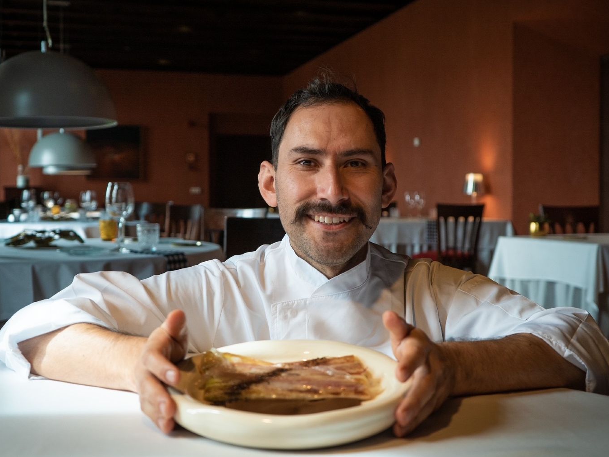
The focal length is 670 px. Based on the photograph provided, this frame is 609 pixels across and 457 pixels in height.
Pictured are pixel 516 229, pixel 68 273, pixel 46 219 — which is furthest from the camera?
pixel 516 229

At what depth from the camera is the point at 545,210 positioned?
4.85m

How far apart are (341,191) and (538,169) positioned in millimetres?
6699

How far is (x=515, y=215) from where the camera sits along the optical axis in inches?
283

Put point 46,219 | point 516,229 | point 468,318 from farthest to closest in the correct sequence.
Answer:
1. point 516,229
2. point 46,219
3. point 468,318

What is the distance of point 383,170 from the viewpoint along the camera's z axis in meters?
1.27

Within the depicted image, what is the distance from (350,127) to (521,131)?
21.3ft

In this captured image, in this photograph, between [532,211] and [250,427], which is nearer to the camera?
[250,427]

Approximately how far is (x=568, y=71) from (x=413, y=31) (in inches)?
87.1

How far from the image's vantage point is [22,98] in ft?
10.5

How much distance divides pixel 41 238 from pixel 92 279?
2.23 m

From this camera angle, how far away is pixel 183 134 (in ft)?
44.0

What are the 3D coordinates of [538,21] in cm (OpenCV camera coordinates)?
(244, -215, 700)

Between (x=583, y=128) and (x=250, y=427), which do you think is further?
(x=583, y=128)

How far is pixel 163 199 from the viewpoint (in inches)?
528

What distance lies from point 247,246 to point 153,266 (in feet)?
1.39

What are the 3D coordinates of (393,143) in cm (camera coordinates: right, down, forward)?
(129, -123, 972)

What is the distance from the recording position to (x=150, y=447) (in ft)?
2.22

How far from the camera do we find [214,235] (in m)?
6.72

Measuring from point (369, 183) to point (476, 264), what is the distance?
4.78 metres

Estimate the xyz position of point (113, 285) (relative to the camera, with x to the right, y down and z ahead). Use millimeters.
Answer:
(-320, 96, 1134)

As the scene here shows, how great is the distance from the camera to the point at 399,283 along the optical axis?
50.9 inches

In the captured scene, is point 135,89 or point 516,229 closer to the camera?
point 516,229
